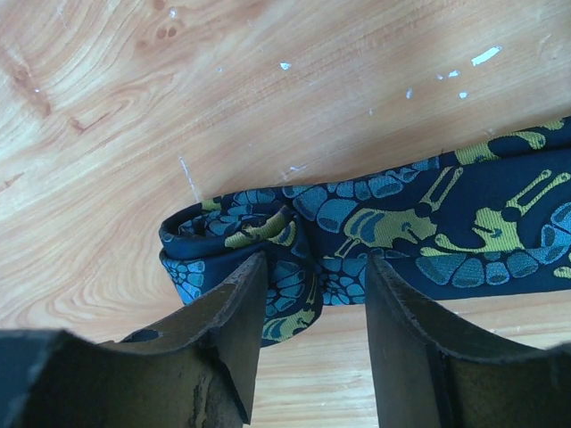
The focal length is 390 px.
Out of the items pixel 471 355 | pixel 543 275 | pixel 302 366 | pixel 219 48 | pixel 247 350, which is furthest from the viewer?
pixel 302 366

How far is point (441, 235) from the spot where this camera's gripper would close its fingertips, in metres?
0.047

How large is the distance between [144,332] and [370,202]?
8.8cm

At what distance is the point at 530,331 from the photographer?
0.146 m

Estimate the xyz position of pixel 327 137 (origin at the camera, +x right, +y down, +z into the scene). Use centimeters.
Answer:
(1.7, -3.0, 15.0)

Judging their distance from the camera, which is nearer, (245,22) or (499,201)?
(499,201)

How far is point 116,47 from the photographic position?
0.174 m

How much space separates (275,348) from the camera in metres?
0.206

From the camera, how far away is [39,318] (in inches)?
11.25

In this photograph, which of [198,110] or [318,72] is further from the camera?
[198,110]

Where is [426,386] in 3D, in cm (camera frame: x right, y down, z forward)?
(2.4, 2.9, 6.2)

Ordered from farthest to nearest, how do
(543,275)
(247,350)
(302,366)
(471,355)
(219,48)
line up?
(302,366), (219,48), (543,275), (247,350), (471,355)

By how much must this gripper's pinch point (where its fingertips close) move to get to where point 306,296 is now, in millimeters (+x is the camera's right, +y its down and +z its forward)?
(-3, 15, 10)

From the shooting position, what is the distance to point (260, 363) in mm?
215

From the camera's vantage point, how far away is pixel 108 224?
8.63 inches

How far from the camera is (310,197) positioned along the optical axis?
0.495ft

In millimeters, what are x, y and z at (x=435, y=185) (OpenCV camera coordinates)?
(51, -9, 126)

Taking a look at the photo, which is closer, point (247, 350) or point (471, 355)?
point (471, 355)

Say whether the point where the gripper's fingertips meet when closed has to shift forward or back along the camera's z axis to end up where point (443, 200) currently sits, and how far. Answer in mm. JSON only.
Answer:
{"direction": "back", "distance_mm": 22}

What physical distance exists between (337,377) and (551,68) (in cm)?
16.4

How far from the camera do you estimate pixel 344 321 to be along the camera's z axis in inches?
7.11

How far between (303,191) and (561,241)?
9.1 cm

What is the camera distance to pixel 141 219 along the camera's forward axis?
0.682 ft

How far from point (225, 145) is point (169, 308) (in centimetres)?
10.8

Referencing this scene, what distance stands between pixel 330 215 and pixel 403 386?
7.9cm

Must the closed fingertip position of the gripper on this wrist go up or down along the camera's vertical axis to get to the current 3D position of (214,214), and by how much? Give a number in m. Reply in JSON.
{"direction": "up", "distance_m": 0.019}
